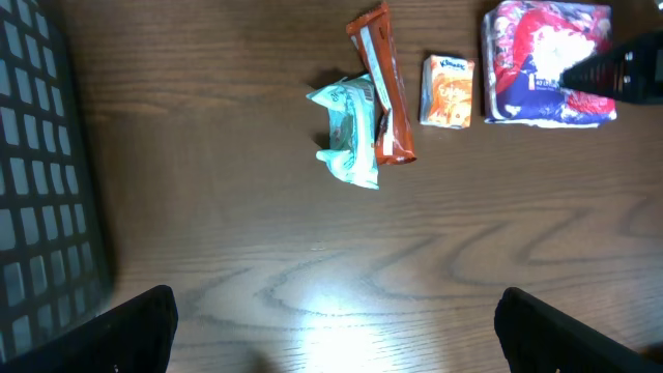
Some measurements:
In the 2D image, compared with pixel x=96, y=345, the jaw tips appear higher.
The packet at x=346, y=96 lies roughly 27.1 cm from the fingertips.
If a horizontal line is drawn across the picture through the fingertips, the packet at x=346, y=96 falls above it.
